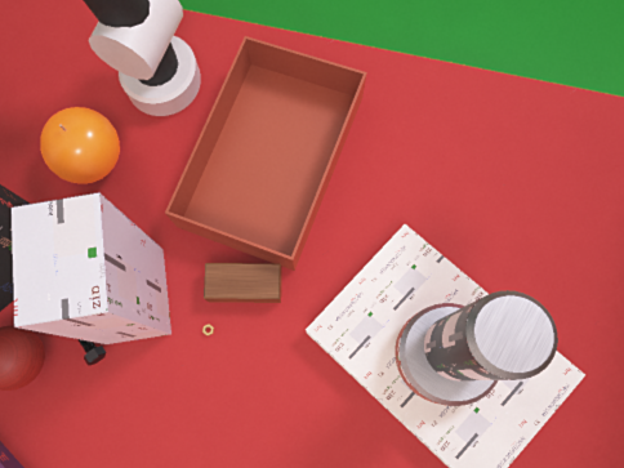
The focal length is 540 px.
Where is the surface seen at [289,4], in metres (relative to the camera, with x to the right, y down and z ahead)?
(-0.063, -0.600, 1.429)

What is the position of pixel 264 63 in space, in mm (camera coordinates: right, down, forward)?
(-52, -184, 585)

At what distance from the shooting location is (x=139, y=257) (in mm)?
453

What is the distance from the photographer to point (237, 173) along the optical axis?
0.56 metres

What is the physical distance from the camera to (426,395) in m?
0.45

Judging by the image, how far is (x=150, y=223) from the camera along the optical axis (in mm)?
550

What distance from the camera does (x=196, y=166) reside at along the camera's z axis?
53.6cm

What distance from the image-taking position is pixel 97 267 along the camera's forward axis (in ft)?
1.19

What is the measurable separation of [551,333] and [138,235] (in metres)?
0.33

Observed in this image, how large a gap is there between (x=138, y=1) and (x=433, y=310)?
0.36 metres

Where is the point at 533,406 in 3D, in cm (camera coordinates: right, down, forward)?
(18.9, 14.9, 47.7)

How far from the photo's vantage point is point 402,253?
1.684 feet

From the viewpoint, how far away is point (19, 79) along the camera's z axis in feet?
1.96

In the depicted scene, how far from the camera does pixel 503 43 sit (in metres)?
1.39
